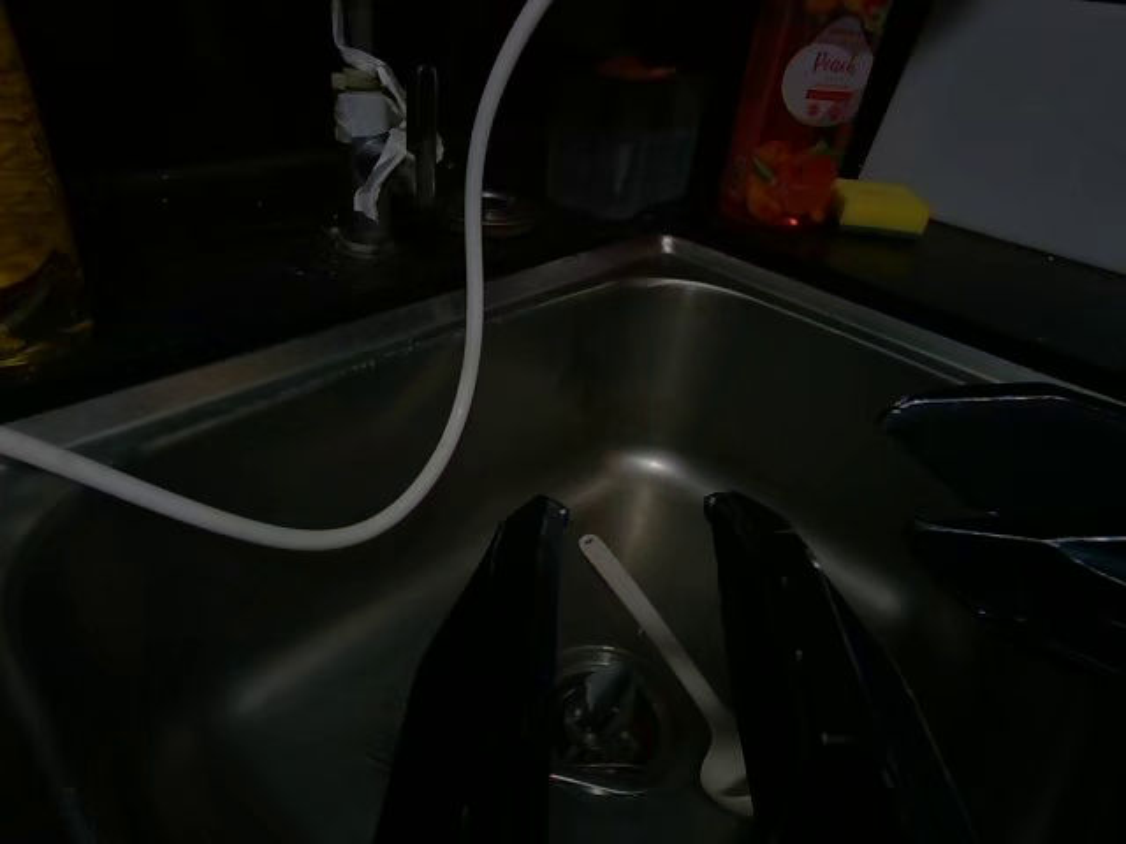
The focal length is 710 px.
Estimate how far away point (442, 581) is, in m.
0.497
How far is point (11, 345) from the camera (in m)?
0.309
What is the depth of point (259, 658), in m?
0.408
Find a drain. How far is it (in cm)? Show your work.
Pixel: (611, 739)
Edges: (614, 649), (614, 795)
Apparent size = 795 - 649 = 146 px
Real size ~ 9.2 cm
Depth = focal length * real size / apparent size = 710 * 9.2 / 146 = 44.7 cm
